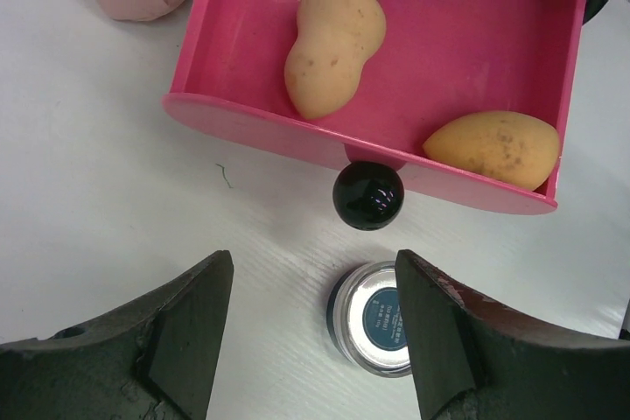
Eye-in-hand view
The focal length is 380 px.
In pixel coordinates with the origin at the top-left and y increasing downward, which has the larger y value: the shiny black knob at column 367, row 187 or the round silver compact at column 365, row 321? the round silver compact
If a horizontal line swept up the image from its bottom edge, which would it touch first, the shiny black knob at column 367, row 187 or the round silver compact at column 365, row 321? the round silver compact
